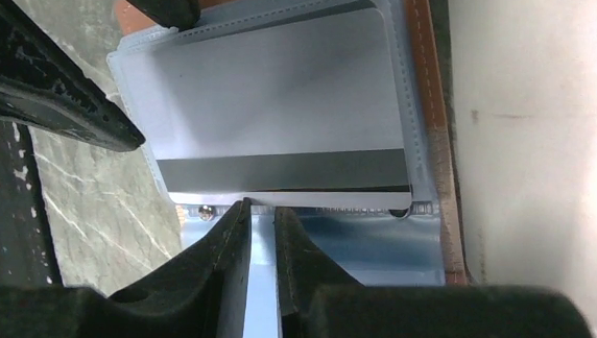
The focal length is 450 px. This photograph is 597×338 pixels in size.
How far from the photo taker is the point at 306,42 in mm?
117

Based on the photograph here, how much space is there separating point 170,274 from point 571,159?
2.66 inches

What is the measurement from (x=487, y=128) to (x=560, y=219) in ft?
0.050

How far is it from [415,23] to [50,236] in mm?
207

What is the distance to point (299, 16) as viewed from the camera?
0.116 m

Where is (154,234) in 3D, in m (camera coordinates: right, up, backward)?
(-0.061, -0.028, -0.192)

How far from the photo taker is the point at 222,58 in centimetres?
12.8

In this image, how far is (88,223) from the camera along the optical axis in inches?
8.28

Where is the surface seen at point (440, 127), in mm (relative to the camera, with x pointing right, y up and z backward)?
(38, 11, -124)

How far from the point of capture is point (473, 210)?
73mm

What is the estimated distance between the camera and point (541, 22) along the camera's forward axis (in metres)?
0.056

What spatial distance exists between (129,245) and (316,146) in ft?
0.379

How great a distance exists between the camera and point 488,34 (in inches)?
2.39

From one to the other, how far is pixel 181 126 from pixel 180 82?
1.5cm

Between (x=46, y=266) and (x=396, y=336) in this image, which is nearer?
(x=396, y=336)

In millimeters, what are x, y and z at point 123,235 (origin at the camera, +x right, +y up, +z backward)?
(-79, -30, -201)

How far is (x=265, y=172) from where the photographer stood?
141mm

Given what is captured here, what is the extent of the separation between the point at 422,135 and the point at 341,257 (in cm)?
4.9

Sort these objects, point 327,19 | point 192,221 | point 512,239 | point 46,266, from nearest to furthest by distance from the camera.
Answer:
1. point 512,239
2. point 327,19
3. point 192,221
4. point 46,266

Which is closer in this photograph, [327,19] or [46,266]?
[327,19]

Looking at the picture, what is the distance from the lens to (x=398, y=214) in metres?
0.136

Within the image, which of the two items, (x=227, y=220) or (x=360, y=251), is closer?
(x=227, y=220)

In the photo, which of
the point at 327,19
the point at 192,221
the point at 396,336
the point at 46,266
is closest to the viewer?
the point at 396,336
